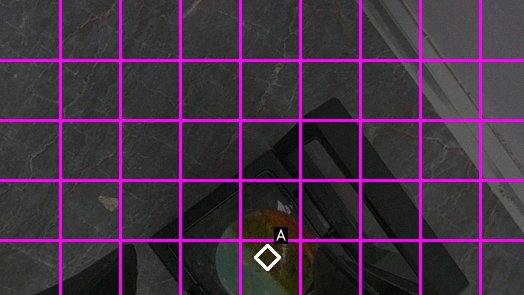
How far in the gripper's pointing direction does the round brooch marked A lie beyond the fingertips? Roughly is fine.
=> Counting only the direction the gripper points, the round brooch marked A is ahead of the jaw tips by 1 centimeter.
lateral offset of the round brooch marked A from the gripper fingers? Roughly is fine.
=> I need to move sideways to line up with the round brooch marked A, and the move is 2 centimeters to the right.
